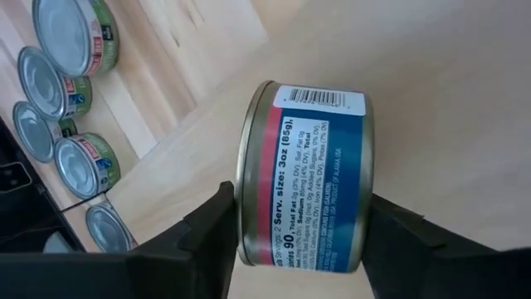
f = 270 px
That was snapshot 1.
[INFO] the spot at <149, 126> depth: 29.5 cm
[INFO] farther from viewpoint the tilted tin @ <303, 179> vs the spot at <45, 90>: the spot at <45, 90>
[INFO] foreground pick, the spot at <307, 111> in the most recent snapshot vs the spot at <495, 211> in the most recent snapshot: the spot at <307, 111> in the most recent snapshot
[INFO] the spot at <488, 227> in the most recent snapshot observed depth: 13.3 cm
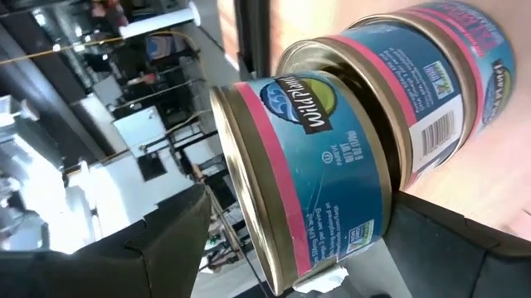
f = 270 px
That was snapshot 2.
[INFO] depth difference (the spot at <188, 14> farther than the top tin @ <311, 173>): 296.9 cm
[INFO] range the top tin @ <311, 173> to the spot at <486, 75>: 8.9 cm
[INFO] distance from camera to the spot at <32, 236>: 312.1 cm
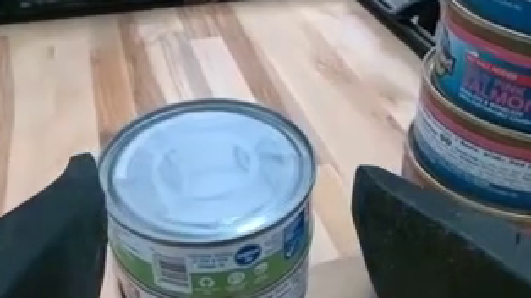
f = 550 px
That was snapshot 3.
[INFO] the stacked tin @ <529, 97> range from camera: 22.4 cm
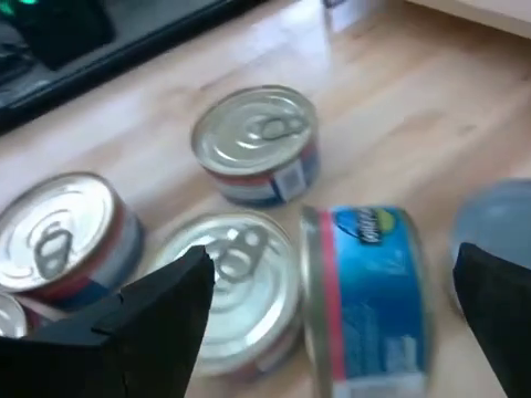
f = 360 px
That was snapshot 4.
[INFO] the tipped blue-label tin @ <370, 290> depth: 12.8 cm
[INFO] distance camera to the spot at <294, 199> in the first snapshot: 8.4 cm
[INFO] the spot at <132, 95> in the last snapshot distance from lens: 36.9 cm
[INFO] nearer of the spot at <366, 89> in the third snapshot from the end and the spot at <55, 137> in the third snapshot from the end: the spot at <366, 89> in the third snapshot from the end
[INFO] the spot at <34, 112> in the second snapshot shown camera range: 349.7 cm
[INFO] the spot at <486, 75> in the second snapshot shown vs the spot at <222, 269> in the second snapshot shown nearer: the spot at <486, 75> in the second snapshot shown
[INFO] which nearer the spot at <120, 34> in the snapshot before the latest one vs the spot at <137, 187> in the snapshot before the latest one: the spot at <137, 187> in the snapshot before the latest one
